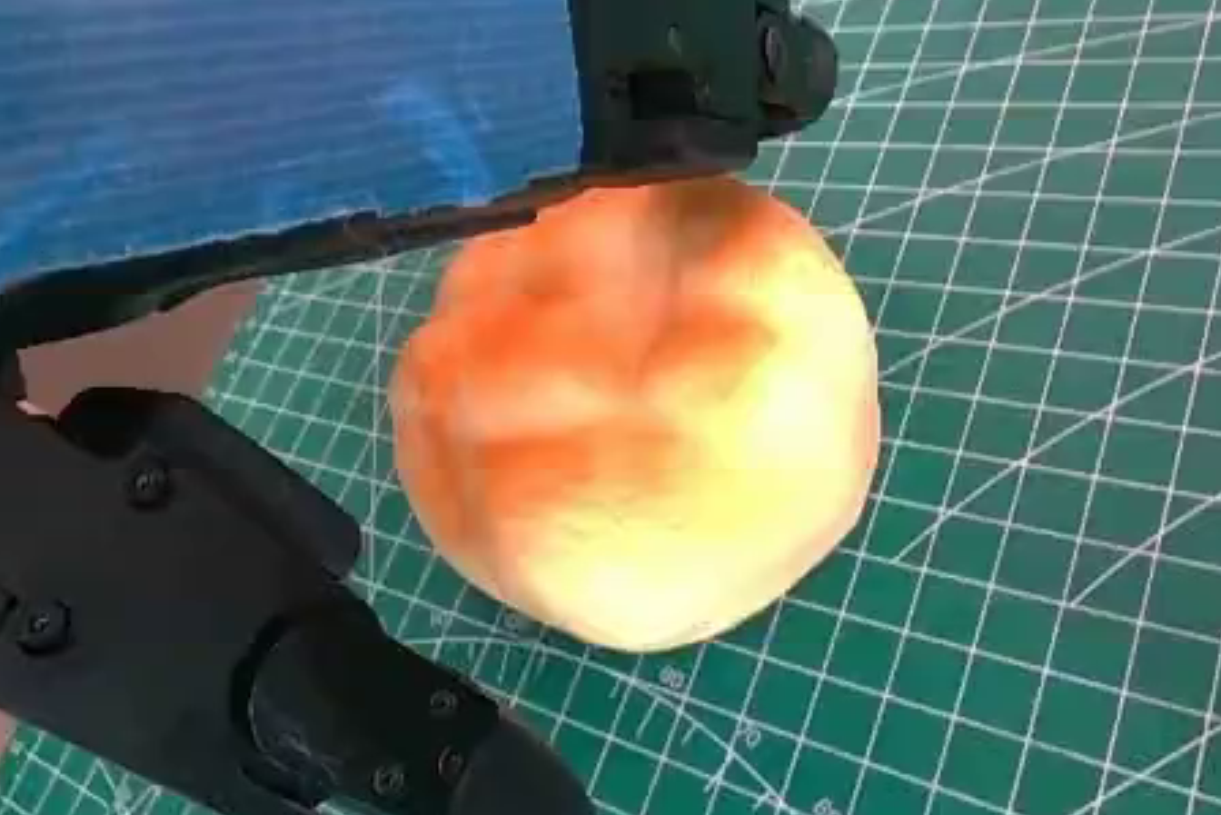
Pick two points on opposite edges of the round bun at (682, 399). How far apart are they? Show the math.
Real size ≈ 7.5 cm
Edges: (414, 514), (867, 320)
Size in pixels = sqrt((867 - 414)^2 + (514 - 320)^2) = 493 px
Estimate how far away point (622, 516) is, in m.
0.142
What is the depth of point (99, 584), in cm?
8.1
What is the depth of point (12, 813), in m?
0.221
